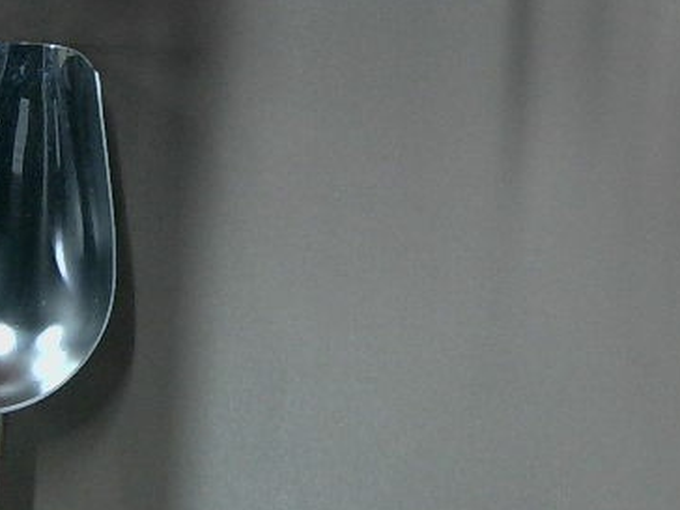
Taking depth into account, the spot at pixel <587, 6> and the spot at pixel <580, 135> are 5.3 centimetres apart.
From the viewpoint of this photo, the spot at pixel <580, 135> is 35.5 centimetres away.
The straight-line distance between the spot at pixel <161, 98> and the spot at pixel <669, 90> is 20.9 centimetres.
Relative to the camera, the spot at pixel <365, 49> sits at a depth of 35.1 centimetres.
